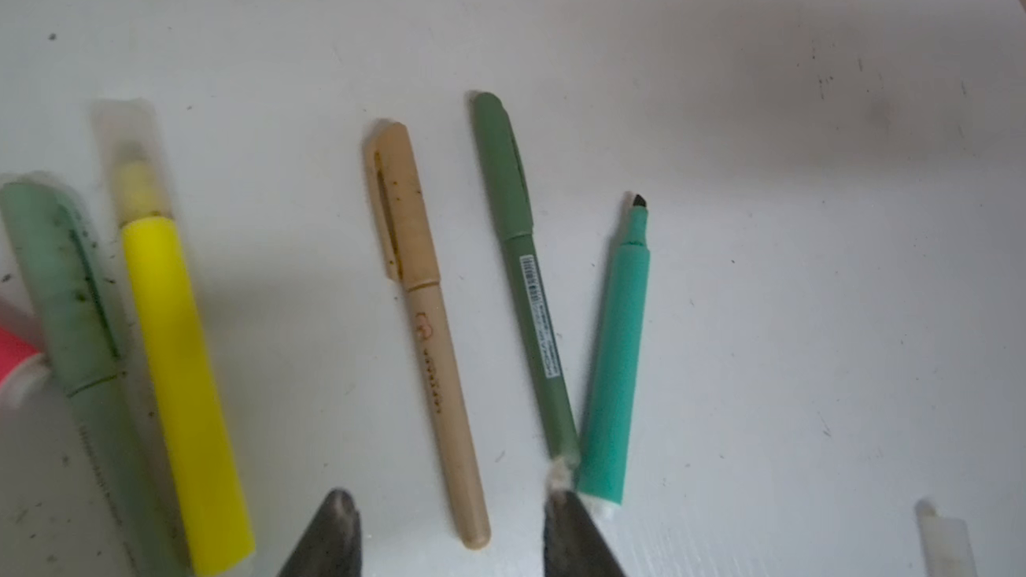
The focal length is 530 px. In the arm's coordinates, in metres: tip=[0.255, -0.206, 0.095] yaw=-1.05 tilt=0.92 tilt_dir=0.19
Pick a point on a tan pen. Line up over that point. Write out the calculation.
Tan pen: pixel (390, 152)
Going straight down, the gripper lands at: (353, 489)
Error right in the picture ~ 0.003 m
Error up in the picture ~ 0.103 m
Picture right, in the arm's axes = (cos(yaw), sin(yaw)) = (cos(-1.05), sin(-1.05)) = (0.498, -0.867)
Picture up, in the arm's axes = (-sin(yaw), cos(yaw)) = (0.867, 0.498)
Move = error right * picture right + error up * picture up = 0.003 * (0.498, -0.867) + 0.103 * (0.867, 0.498) = (0.091, 0.049) m
New position = tip + move = (0.255, -0.206) + (0.091, 0.049) = (0.346, -0.157) m
Distance to move = sqrt(0.091**2 + 0.049**2) = 0.103 m
Lined up already (within 0.02 m)? 0.103 >= 0.02, so no
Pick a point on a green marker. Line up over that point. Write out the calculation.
Green marker: pixel (490, 119)
Going straight down, the gripper lands at: (353, 489)
Error right in the picture ~ 0.043 m
Error up in the picture ~ 0.125 m
Picture right, in the arm's axes = (cos(yaw), sin(yaw)) = (cos(-1.05), sin(-1.05)) = (0.498, -0.867)
Picture up, in the arm's axes = (-sin(yaw), cos(yaw)) = (0.867, 0.498)
Move = error right * picture right + error up * picture up = 0.043 * (0.498, -0.867) + 0.125 * (0.867, 0.498) = (0.130, 0.025) m
New position = tip + move = (0.255, -0.206) + (0.130, 0.025) = (0.385, -0.181) m
Distance to move = sqrt(0.130**2 + 0.025**2) = 0.132 m
Lined up already (within 0.02 m)? 0.132 >= 0.02, so no
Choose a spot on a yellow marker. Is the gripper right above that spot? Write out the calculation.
Yellow marker: pixel (212, 503)
Going straight down, the gripper lands at: (353, 489)
Error right in the picture ~ -0.040 m
Error up in the picture ~ -0.002 m
Picture right, in the arm's axes = (cos(yaw), sin(yaw)) = (cos(-1.05), sin(-1.05)) = (0.498, -0.867)
Picture up, in the arm's axes = (-sin(yaw), cos(yaw)) = (0.867, 0.498)
Move = error right * picture right + error up * picture up = -0.040 * (0.498, -0.867) + (-0.002) * (0.867, 0.498) = (-0.022, 0.034) m
New position = tip + move = (0.255, -0.206) + (-0.022, 0.034) = (0.233, -0.172) m
Distance to move = sqrt((-0.022)**2 + 0.034**2) = 0.040 m
Lined up (within 0.02 m)? 0.040 >= 0.02, so no
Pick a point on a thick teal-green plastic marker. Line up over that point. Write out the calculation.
Thick teal-green plastic marker: pixel (44, 227)
Going straight down, the gripper lands at: (353, 489)
Error right in the picture ~ -0.095 m
Error up in the picture ~ 0.065 m
Picture right, in the arm's axes = (cos(yaw), sin(yaw)) = (cos(-1.05), sin(-1.05)) = (0.498, -0.867)
Picture up, in the arm's axes = (-sin(yaw), cos(yaw)) = (0.867, 0.498)
Move = error right * picture right + error up * picture up = -0.095 * (0.498, -0.867) + 0.065 * (0.867, 0.498) = (0.009, 0.115) m
New position = tip + move = (0.255, -0.206) + (0.009, 0.115) = (0.264, -0.091) m
Distance to move = sqrt(0.009**2 + 0.115**2) = 0.115 m
Lined up already (within 0.02 m)? 0.115 >= 0.02, so no
